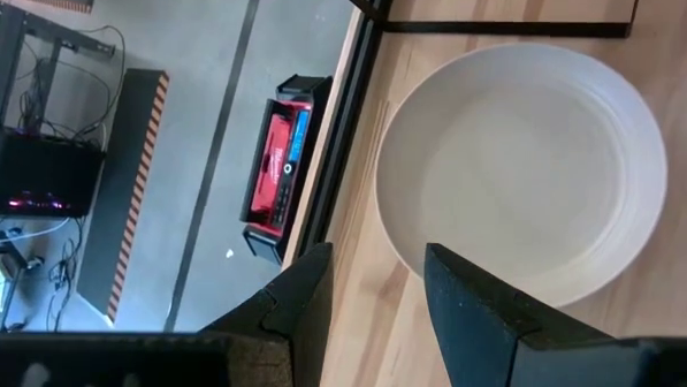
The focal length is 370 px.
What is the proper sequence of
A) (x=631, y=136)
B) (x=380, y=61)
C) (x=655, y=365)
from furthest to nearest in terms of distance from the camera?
(x=380, y=61)
(x=631, y=136)
(x=655, y=365)

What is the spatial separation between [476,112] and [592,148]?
90 mm

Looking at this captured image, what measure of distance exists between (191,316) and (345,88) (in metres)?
1.76

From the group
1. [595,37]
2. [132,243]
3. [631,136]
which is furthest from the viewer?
[132,243]

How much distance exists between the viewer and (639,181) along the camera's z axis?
23.3cm

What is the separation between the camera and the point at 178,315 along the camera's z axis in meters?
1.86

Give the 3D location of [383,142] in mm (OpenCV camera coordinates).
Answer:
(35, -44, 322)

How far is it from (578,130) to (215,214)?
170.9 centimetres

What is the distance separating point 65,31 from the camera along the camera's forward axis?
260.4 centimetres

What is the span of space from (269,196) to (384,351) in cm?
76.0

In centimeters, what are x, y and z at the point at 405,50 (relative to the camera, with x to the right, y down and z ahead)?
(6.0, -13.8, 35.7)

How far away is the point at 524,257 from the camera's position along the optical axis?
281mm

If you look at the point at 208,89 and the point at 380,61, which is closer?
the point at 380,61

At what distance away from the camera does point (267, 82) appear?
1.68 m

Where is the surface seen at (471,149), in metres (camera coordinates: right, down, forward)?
(0.108, -0.037, 0.312)

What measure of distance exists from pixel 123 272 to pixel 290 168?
67.01 inches

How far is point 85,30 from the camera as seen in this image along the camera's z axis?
9.092 feet

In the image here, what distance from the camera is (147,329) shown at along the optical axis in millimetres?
1989

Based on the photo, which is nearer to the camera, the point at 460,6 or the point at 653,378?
the point at 653,378

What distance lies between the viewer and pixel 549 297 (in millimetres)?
249

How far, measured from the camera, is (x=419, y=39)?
0.35 m

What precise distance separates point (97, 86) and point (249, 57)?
1504mm

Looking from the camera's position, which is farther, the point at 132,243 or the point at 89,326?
the point at 89,326
